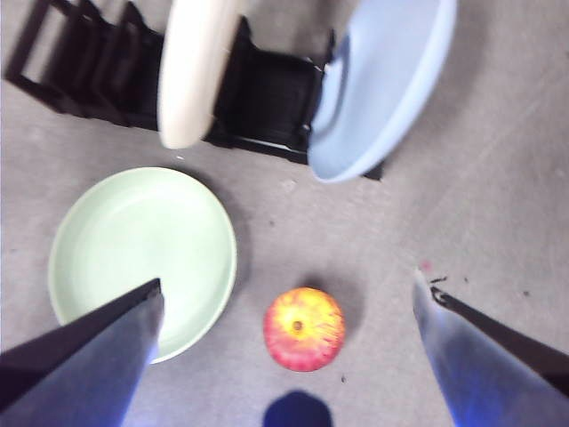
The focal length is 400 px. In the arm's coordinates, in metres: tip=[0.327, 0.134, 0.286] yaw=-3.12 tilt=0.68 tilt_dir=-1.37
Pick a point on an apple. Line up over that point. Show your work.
Apple: at (304, 327)
Spot straight below the gripper: (324, 315)
Gap right in the picture ≈ -0.016 m
Gap up in the picture ≈ -0.010 m
Picture right, in the arm's axes = (cos(yaw), sin(yaw)) = (cos(-3.12), sin(-3.12)) = (-1.000, -0.022)
Picture up, in the arm's axes = (-sin(yaw), cos(yaw)) = (0.022, -1.000)
Move = gap right · picture right + gap up · picture up = -0.016 · (-1.000, -0.022) + (-0.010) · (0.022, -1.000) = (0.016, 0.010) m
Target = tip + move = (0.327, 0.134) + (0.016, 0.010) = (0.343, 0.144) m
Distance to move = √(0.016² + 0.010²) = 0.019 m
Lined up before moving (within 0.02 m)? 0.019 < 0.02, so yes
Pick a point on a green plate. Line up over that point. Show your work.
Green plate: at (141, 249)
Spot straight below the gripper: (324, 315)
Gap right in the picture ≈ -0.199 m
Gap up in the picture ≈ 0.070 m
Picture right, in the arm's axes = (cos(yaw), sin(yaw)) = (cos(-3.12), sin(-3.12)) = (-1.000, -0.022)
Picture up, in the arm's axes = (-sin(yaw), cos(yaw)) = (0.022, -1.000)
Move = gap right · picture right + gap up · picture up = -0.199 · (-1.000, -0.022) + 0.070 · (0.022, -1.000) = (0.201, -0.066) m
Target = tip + move = (0.327, 0.134) + (0.201, -0.066) = (0.528, 0.068) m
Distance to move = √(0.201² + (-0.066)²) = 0.212 m
Lined up before moving (within 0.02 m)? 0.212 ≥ 0.02, so no
